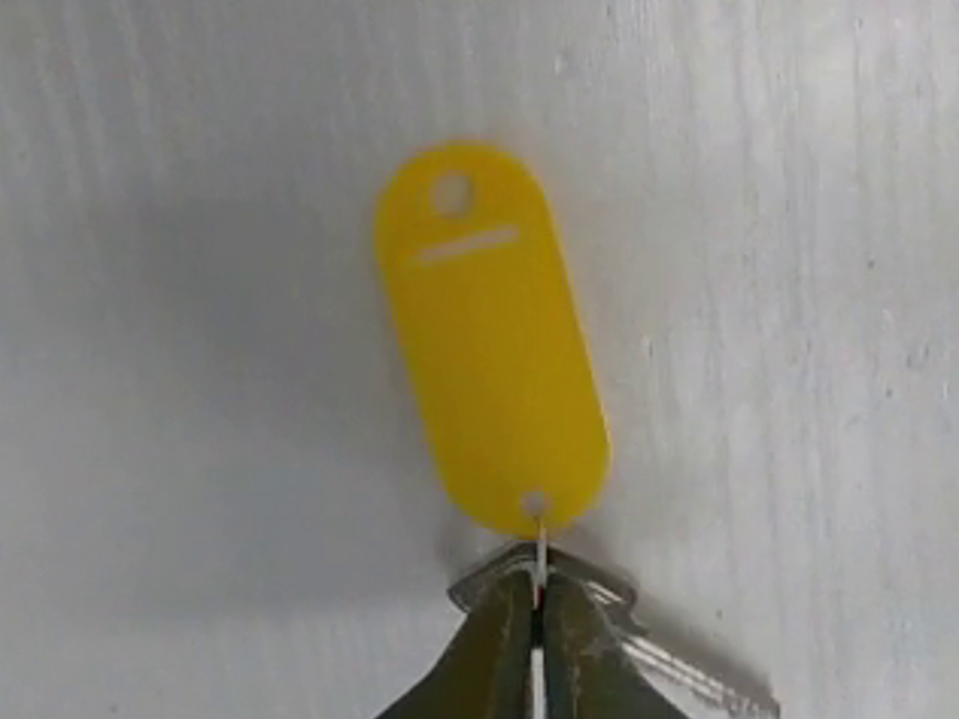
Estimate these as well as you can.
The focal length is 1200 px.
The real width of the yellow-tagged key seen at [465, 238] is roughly 2.1 centimeters.
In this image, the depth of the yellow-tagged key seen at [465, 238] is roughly 14.2 centimeters.
